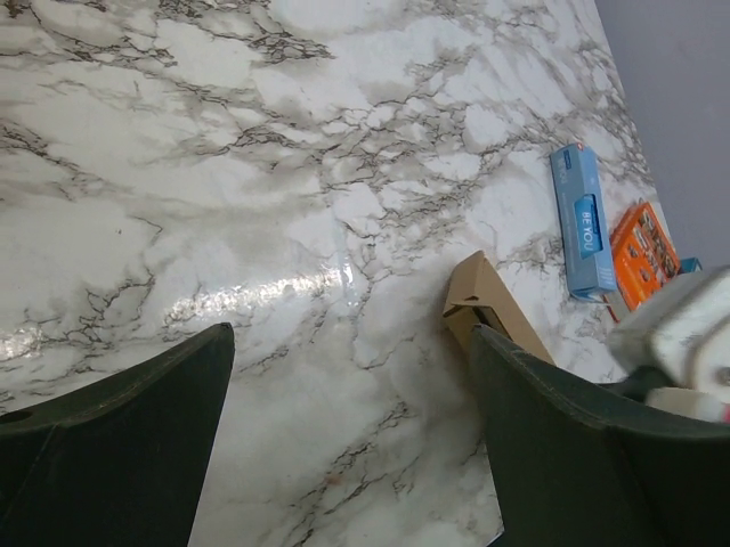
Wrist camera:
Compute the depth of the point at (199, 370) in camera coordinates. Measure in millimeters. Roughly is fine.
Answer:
120 mm
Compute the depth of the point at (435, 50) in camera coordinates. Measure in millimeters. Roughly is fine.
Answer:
413 mm
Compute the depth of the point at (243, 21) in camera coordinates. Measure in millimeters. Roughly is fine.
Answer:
295 mm
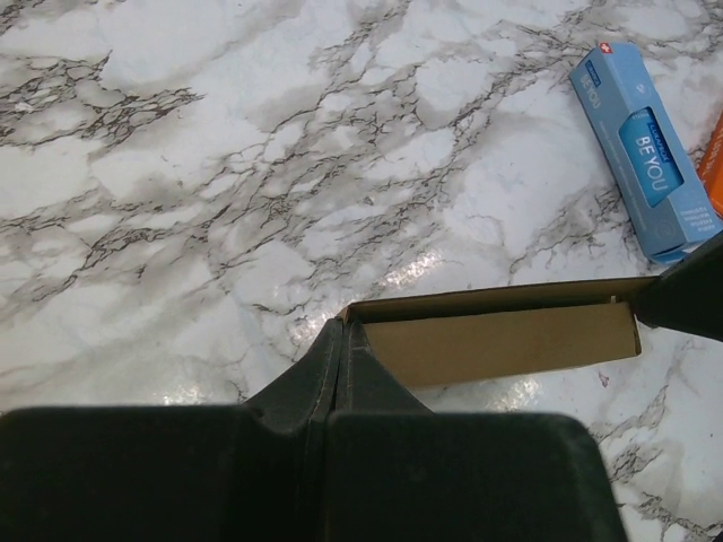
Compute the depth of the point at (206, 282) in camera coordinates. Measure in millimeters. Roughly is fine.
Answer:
231 mm
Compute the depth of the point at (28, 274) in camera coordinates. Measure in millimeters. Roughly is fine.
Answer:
211 mm
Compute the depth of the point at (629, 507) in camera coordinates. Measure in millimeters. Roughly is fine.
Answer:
251 mm
